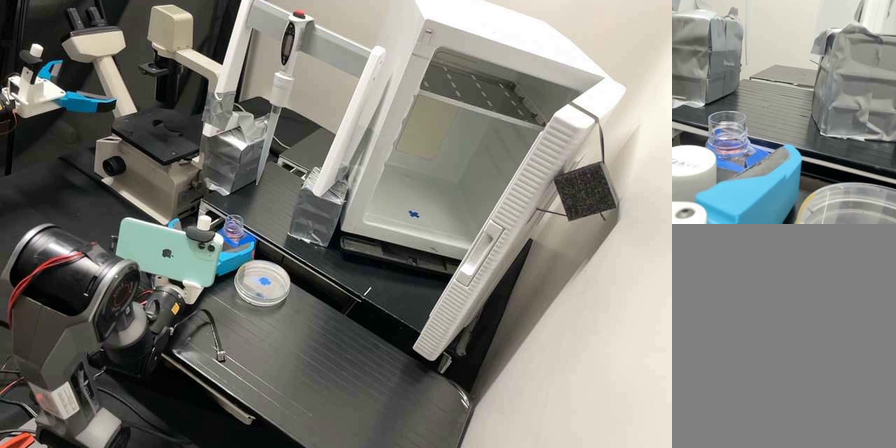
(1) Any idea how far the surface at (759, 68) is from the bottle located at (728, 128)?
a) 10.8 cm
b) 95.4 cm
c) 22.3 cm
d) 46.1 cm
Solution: b
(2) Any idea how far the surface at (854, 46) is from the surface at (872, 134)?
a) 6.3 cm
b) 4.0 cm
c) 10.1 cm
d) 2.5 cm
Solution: c
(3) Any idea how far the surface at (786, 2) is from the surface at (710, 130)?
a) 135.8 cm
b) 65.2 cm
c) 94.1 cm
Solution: c
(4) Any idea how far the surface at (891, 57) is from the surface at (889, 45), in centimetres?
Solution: 1.3 cm
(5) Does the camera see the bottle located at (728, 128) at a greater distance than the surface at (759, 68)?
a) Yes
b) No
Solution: b
